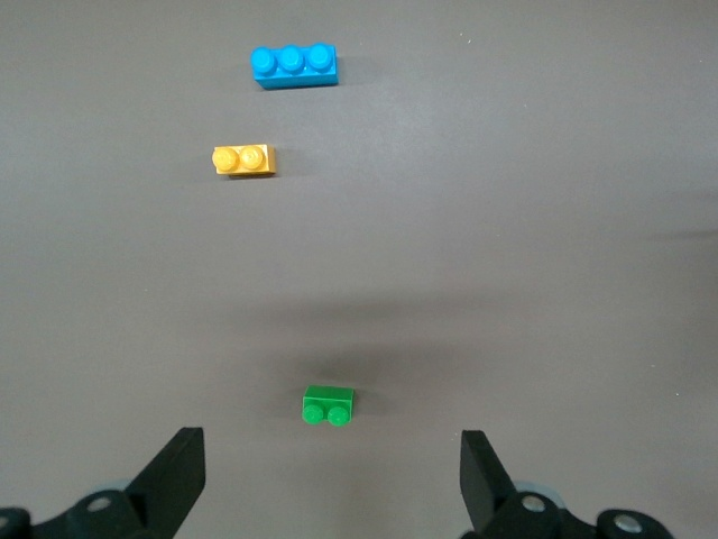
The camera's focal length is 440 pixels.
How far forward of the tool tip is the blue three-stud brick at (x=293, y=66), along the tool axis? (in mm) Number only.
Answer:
338
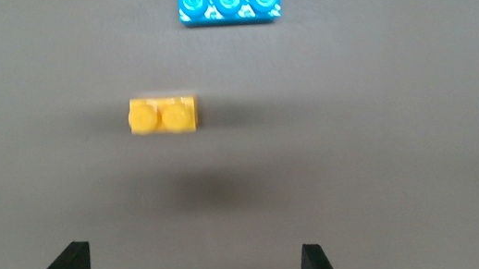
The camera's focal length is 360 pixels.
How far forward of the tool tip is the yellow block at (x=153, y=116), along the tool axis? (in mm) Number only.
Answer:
176
